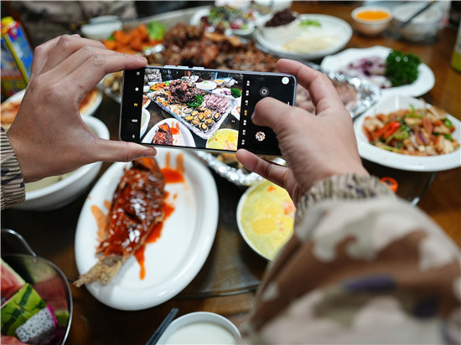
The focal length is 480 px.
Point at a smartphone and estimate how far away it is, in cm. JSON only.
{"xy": [200, 108], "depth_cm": 44.7}
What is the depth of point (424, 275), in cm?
24.7
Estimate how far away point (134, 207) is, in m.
0.525
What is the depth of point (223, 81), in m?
0.438
